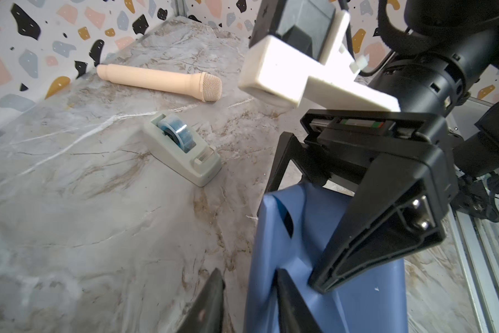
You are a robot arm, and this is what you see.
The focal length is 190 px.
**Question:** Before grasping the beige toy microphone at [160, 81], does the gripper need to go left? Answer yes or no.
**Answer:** yes

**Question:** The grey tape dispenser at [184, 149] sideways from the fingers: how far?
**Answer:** The left/right gap between the gripper fingers and the grey tape dispenser at [184, 149] measures 3.6 inches left.

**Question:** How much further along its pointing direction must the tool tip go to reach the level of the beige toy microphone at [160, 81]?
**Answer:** Counting only the direction the gripper points, the beige toy microphone at [160, 81] is ahead of the jaw tips by 13.1 inches.

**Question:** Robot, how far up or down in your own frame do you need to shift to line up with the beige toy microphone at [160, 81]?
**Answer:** The gripper-frame vertical offset from the gripper line to the beige toy microphone at [160, 81] comes out to 3.1 inches up.

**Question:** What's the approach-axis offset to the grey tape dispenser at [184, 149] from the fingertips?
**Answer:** Only counting the approach direction, the grey tape dispenser at [184, 149] is forward of the fingertip plane by 7.6 inches.

